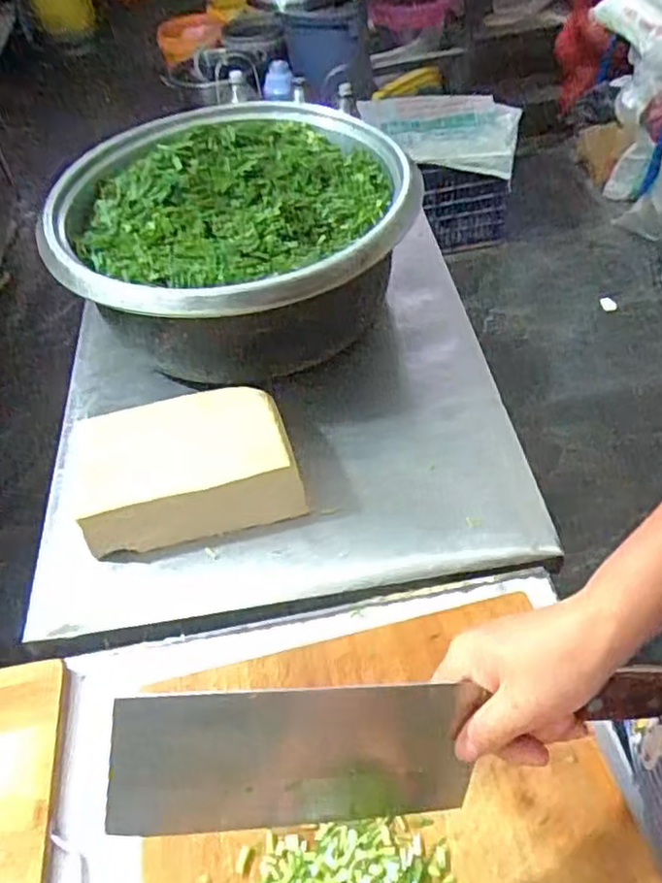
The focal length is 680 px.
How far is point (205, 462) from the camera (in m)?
0.643
